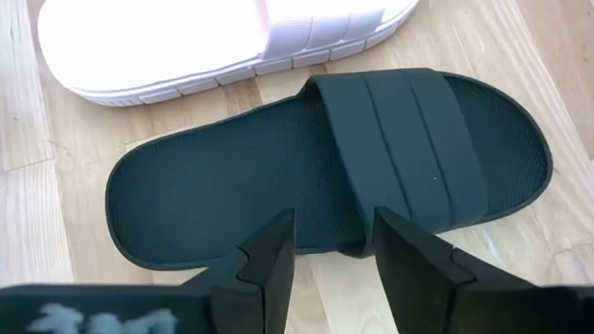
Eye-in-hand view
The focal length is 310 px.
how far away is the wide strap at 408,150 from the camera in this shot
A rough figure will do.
Its depth is about 0.14 metres.

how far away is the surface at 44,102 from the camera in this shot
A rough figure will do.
Its depth is about 0.21 metres.

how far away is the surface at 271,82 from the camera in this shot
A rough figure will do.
Its depth is about 0.21 metres.

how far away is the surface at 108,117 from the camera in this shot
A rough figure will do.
Its depth is about 0.21 metres.

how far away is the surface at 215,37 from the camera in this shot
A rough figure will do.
Its depth is about 0.18 metres.

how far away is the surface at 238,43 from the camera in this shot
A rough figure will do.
Its depth is about 0.18 metres.

